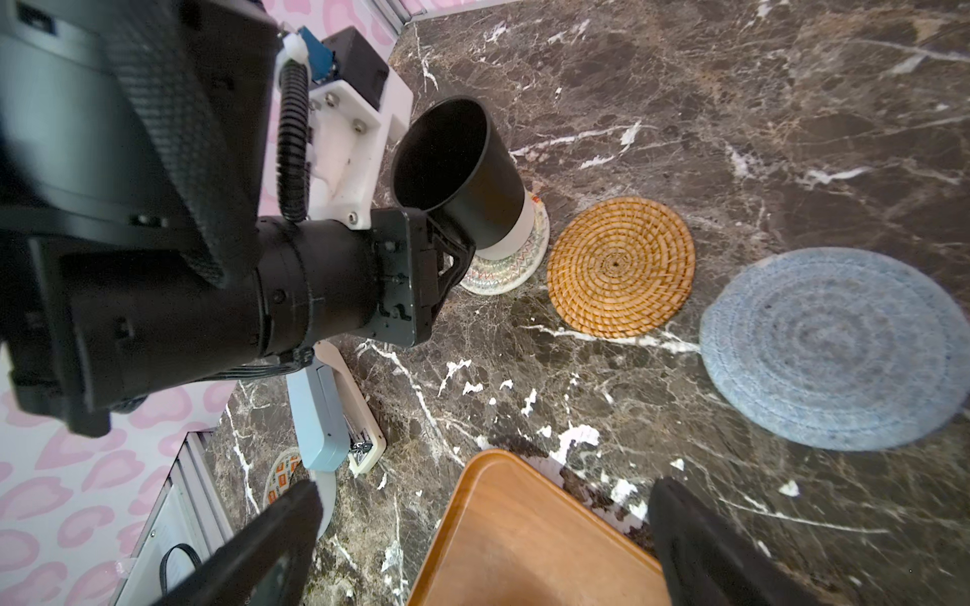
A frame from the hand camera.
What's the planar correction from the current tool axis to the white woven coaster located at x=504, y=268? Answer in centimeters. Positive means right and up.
+2.4, -2.4
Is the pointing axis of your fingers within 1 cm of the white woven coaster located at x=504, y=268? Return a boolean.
false
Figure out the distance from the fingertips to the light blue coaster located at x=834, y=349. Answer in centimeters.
21.4
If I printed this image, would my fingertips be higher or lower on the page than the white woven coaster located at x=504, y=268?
lower
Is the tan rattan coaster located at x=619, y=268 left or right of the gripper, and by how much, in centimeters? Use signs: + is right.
+10.7
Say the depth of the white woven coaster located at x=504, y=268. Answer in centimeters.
30.7
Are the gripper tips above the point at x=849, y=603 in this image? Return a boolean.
true
